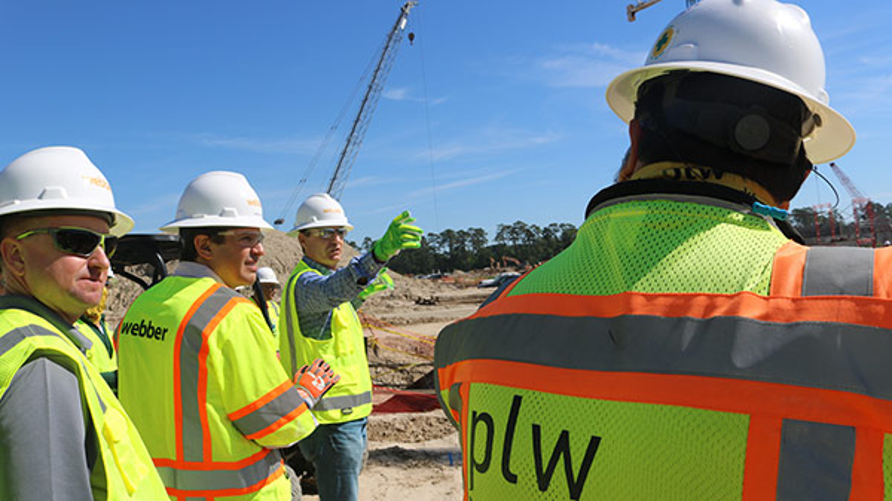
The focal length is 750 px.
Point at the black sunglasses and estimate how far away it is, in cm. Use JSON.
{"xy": [76, 240], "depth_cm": 116.4}
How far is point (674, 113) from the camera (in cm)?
80.2
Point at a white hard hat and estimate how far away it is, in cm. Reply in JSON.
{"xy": [219, 204], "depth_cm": 170.1}
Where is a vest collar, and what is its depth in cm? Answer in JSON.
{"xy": [686, 195], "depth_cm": 76.1}
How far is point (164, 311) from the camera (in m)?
1.440
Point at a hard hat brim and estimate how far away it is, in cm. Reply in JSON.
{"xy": [815, 144], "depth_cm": 101.8}
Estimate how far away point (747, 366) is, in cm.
68.1
